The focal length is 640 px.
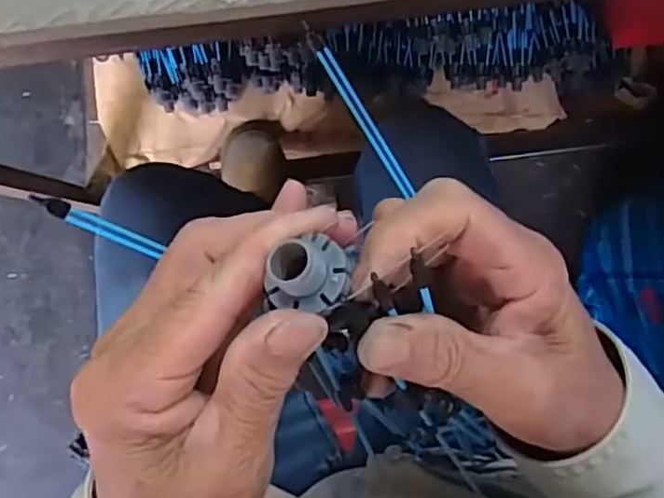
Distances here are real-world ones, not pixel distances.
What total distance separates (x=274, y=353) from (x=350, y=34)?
0.56 meters

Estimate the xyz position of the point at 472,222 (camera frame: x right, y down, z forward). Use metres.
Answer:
(0.043, -0.009, 0.190)

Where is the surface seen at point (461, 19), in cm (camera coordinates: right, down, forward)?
(14.6, -25.8, 68.1)

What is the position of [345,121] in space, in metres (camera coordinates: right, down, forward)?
(0.021, -0.176, 0.857)

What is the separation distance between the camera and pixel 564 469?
0.757ft

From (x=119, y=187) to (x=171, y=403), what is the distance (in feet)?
1.18

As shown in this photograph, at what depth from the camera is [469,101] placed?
0.87m

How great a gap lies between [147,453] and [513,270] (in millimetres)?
121

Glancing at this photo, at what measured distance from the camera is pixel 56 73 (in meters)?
1.04

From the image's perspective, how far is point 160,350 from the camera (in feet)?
0.61

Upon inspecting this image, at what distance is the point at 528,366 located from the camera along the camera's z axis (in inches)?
7.80

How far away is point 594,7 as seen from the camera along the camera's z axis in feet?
2.40

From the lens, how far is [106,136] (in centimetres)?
91.4

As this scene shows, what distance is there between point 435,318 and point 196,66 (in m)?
0.58

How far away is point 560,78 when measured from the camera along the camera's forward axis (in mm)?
826

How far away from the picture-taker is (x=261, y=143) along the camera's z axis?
86.7 centimetres
